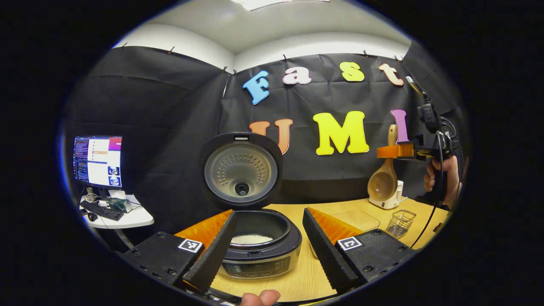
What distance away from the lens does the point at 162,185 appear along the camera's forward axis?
2.092 ft

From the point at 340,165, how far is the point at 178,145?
1011 millimetres

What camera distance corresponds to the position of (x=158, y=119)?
1.973 ft

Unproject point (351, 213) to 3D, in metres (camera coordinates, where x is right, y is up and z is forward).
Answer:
(0.386, -0.319, 0.503)

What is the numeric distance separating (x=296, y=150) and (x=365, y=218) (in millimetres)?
566

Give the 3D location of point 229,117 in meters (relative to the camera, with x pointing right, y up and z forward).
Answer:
(-0.322, 0.319, 0.975)

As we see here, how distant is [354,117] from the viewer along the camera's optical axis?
63.9cm

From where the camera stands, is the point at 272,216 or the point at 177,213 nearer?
the point at 272,216

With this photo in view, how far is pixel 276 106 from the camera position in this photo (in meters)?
0.870

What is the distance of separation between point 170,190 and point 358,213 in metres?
1.090

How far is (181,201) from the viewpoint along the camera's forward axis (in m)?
0.726

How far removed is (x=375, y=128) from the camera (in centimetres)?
58.6

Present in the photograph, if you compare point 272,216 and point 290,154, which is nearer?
point 272,216

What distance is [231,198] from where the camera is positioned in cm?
34.8

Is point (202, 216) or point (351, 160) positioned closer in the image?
point (351, 160)

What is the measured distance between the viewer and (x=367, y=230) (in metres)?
0.316

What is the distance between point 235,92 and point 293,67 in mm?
530

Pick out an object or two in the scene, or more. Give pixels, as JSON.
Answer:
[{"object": "flat transparent box", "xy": [356, 220]}, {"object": "pale long-handled spoon", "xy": [384, 178]}, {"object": "lit screen", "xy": [97, 160]}, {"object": "black keyboard", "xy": [102, 210]}, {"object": "little metal mesh holder", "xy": [400, 222]}, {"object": "dark round cooker", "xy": [259, 243]}]
